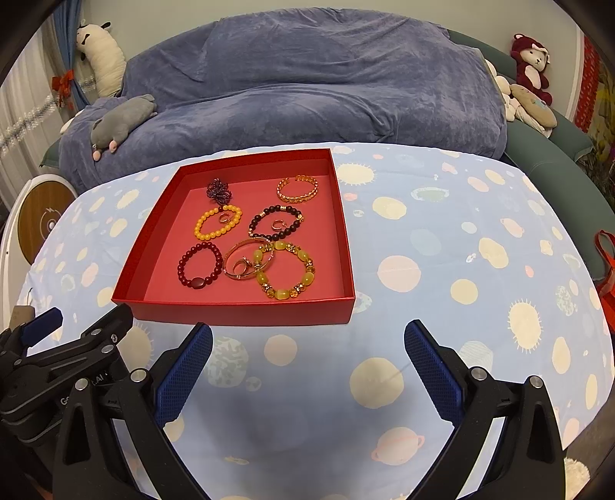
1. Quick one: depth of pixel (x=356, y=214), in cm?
roughly 29.7 centimeters
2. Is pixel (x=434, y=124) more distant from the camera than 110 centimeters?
no
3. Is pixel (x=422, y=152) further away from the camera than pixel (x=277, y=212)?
yes
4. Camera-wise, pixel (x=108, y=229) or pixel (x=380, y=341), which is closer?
pixel (x=380, y=341)
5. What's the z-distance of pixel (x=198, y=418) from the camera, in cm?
roughly 15.9 centimeters
